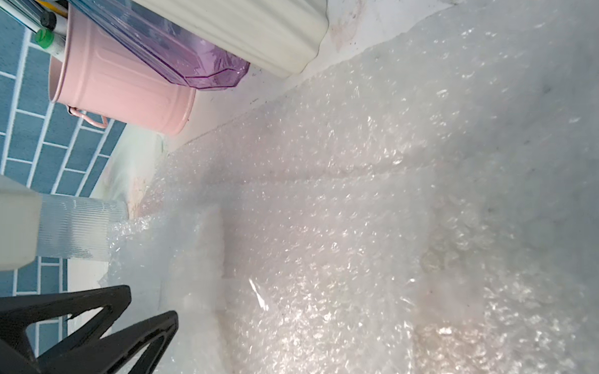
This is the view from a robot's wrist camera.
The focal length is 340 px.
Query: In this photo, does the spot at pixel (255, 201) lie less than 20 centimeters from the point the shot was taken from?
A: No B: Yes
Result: A
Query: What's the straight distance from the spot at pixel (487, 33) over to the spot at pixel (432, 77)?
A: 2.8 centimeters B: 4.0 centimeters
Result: A
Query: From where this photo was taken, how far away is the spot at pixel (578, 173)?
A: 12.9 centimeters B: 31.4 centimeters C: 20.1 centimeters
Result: A
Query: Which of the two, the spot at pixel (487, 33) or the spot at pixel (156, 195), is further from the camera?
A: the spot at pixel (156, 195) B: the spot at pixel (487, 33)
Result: A
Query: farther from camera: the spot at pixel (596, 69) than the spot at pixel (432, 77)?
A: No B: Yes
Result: A
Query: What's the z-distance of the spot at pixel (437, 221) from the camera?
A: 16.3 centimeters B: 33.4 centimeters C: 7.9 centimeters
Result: A
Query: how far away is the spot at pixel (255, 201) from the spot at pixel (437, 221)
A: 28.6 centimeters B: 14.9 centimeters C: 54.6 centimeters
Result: B
